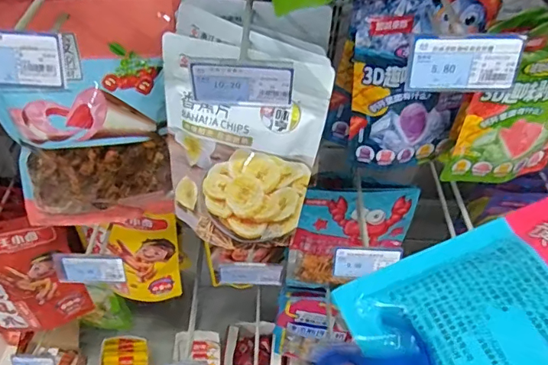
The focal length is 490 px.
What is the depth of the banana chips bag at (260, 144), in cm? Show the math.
Opposite edges: (233, 45), (233, 246)
True size ~ 20.7 cm
Size in pixels = 246 - 45 = 201 px
Distance from the camera = focal length * true size / size in pixels = 490 * 20.7 / 201 = 50.5 cm
